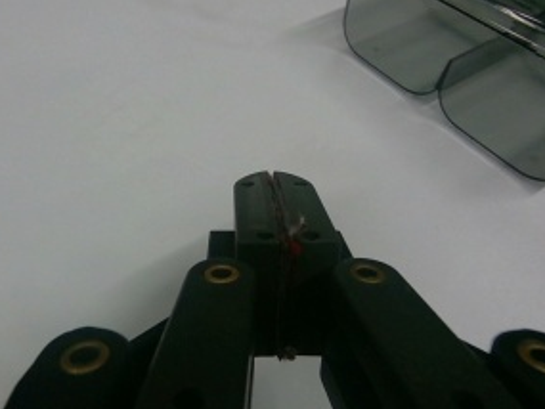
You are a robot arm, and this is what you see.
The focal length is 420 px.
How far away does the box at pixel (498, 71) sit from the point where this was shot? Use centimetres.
About 20.0 cm.
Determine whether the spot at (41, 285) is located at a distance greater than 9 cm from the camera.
yes
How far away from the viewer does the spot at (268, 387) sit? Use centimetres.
About 12.0 cm from the camera.
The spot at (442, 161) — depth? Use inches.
6.8 in from the camera.
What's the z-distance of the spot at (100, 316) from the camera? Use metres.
I'd estimate 0.127 m.
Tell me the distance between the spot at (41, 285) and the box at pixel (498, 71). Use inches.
That's roughly 8.3 in.
